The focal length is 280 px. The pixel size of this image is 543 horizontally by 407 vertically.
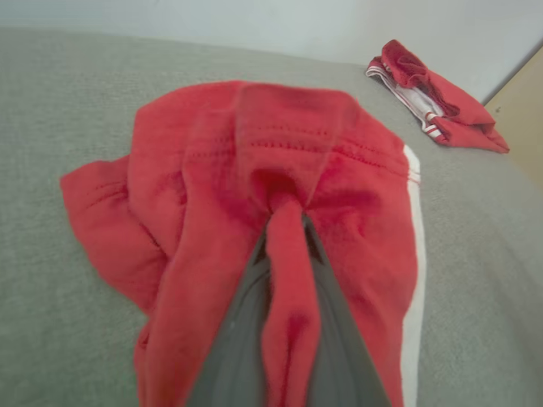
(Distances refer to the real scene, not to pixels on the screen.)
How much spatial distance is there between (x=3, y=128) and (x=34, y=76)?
5.5 cm

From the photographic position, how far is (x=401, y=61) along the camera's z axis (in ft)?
1.258

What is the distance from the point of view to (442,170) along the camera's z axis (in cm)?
31.3

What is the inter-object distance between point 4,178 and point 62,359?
88 millimetres

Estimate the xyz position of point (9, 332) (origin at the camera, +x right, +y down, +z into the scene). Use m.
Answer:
(-0.094, 0.046, 0.094)

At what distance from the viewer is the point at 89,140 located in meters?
0.156

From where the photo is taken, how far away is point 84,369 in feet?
0.315

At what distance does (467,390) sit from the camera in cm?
15.5

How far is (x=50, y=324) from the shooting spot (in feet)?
0.327

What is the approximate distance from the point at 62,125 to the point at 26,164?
0.034 meters

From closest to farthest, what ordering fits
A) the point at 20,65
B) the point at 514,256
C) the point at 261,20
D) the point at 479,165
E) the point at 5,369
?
the point at 5,369 → the point at 20,65 → the point at 514,256 → the point at 479,165 → the point at 261,20

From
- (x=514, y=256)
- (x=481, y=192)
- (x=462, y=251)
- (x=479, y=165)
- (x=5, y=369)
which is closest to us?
(x=5, y=369)

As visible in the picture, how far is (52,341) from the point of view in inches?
3.82

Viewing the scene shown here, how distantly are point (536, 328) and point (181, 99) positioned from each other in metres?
0.335

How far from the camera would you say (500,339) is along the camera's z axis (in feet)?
0.628

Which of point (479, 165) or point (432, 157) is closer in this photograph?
point (432, 157)

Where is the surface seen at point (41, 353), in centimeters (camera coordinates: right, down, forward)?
(-8.2, 5.4, 9.4)

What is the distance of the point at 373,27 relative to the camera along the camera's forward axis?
0.574m

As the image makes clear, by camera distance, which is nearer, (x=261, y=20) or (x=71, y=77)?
(x=71, y=77)

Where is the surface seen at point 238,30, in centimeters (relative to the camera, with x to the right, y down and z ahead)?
(-5.5, -28.7, 46.2)

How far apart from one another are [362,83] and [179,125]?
340mm

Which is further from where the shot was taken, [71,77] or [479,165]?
[479,165]

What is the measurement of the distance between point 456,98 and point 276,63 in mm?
240
